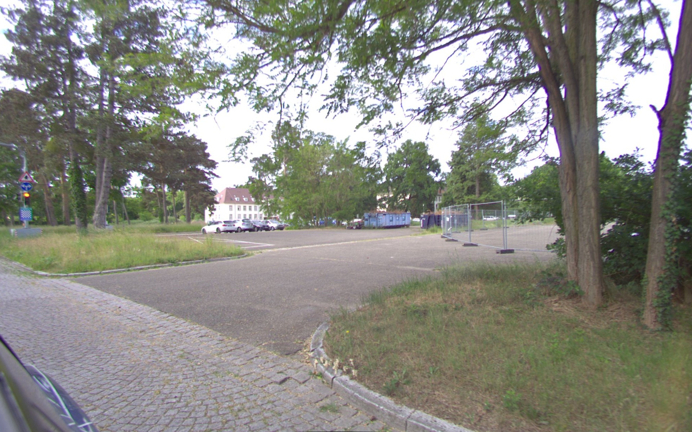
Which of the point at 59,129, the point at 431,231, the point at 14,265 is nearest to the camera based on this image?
the point at 14,265

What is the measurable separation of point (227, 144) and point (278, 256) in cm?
1043

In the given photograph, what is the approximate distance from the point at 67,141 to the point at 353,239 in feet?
65.2

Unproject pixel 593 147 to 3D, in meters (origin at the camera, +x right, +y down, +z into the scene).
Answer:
(3.16, -0.82, 4.50)

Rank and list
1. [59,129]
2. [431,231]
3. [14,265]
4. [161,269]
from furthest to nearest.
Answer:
[431,231] → [59,129] → [14,265] → [161,269]

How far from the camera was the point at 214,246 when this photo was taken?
49.6 ft

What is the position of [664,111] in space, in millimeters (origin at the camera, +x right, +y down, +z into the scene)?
(3541, -1103, 3934)

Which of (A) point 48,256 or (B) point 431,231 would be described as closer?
(A) point 48,256

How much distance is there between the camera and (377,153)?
5.62 meters

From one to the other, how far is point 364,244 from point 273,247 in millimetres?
5223

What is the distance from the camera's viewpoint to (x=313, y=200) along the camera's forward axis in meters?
37.0

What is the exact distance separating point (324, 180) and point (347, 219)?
3643 centimetres

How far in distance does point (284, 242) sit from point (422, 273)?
48.5 ft

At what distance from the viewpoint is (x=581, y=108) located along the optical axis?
15.2 ft

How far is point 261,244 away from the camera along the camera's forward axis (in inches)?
854

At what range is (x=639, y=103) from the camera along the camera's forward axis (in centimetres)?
613

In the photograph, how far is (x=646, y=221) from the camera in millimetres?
5935

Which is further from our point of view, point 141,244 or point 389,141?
point 141,244

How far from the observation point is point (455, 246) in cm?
1772

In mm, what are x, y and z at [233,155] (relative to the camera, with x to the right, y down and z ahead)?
(-1525, -816, 5094)

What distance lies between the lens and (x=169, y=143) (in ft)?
93.3

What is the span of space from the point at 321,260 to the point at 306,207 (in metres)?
31.6

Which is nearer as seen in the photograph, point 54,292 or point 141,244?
point 54,292
